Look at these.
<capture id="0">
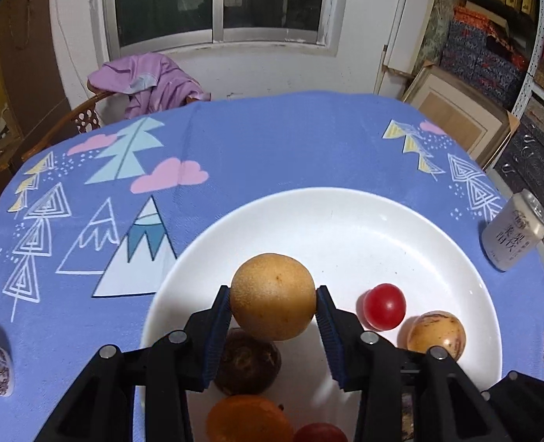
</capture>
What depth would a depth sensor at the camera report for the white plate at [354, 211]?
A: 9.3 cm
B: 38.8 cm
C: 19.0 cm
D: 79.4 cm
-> C
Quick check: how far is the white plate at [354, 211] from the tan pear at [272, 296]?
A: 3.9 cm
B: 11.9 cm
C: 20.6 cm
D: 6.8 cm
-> B
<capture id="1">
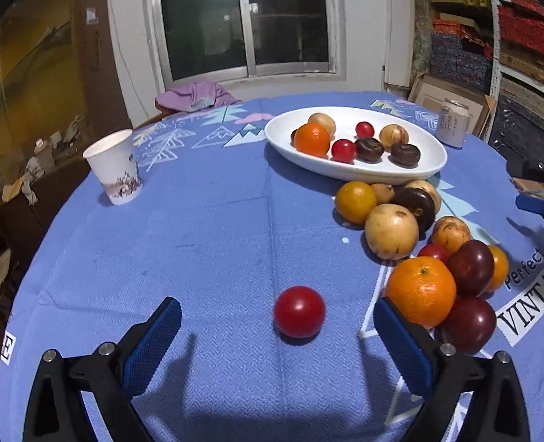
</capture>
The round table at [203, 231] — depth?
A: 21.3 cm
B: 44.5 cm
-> A
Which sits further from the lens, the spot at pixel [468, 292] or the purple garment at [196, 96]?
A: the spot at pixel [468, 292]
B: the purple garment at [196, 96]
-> B
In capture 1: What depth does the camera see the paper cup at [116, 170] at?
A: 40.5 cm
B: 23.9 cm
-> B
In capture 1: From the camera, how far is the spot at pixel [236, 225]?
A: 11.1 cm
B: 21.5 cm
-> B
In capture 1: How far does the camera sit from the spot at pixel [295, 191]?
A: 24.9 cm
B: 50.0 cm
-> A
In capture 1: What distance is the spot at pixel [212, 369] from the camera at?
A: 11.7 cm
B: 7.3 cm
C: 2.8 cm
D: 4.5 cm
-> A
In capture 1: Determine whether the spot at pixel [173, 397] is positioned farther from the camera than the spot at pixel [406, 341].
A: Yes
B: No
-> A
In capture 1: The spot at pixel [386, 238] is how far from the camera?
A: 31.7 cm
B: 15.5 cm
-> B
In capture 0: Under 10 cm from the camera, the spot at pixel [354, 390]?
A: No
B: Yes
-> B
